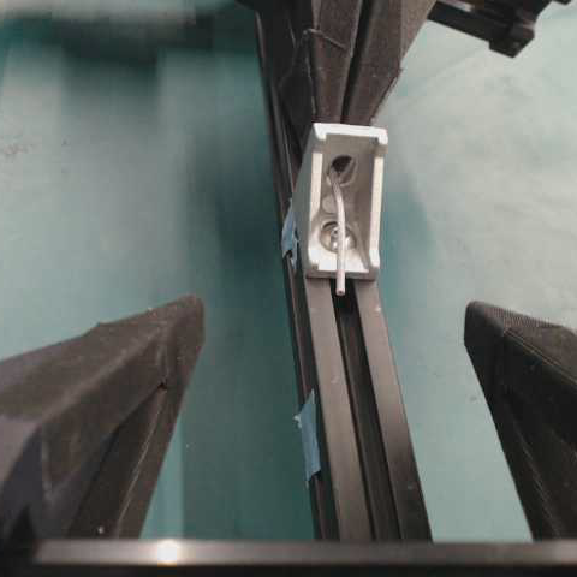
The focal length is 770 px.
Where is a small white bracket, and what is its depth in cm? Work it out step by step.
Position in the image: (343, 155)
Edges: (334, 275), (343, 125)
Span in pixels = sqrt((343 - 334)**2 + (275 - 125)**2) = 150 px
Actual span ~ 3.7 cm
Depth = focal length * actual span / span in pixels = 770 * 3.7 / 150 = 19.0 cm
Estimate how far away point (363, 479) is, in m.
0.164
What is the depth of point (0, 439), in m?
0.089
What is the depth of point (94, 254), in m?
0.229
